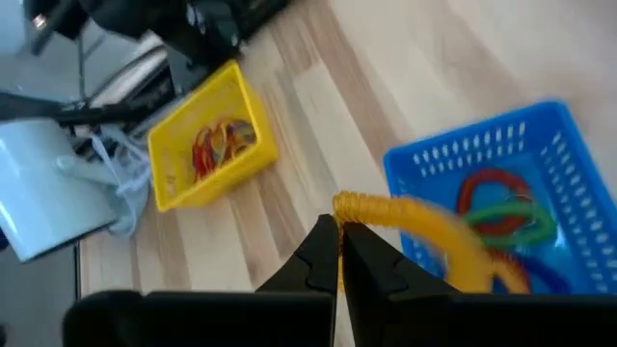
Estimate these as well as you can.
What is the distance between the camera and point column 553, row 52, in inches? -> 9.6
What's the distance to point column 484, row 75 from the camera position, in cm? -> 26.5
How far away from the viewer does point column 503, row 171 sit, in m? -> 0.233
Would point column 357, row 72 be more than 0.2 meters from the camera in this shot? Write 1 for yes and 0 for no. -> 1
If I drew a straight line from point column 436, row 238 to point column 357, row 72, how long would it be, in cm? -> 25.5
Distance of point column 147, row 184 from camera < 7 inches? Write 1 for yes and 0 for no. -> 0
